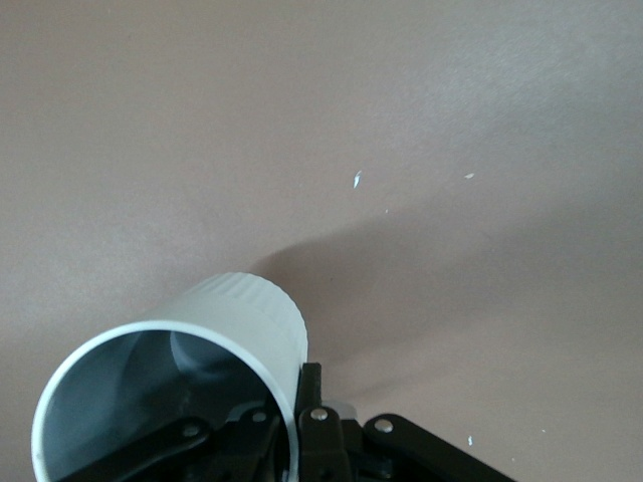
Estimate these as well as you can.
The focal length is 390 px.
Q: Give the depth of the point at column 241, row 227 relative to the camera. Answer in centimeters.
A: 24.1 centimeters
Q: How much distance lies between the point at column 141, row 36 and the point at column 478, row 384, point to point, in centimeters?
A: 29.5 centimeters
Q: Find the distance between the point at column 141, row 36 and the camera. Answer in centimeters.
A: 22.8 centimeters
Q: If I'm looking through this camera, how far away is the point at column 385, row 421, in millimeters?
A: 110 millimeters
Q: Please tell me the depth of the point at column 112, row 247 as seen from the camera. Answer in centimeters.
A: 24.9 centimeters
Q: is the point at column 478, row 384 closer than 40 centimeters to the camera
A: yep
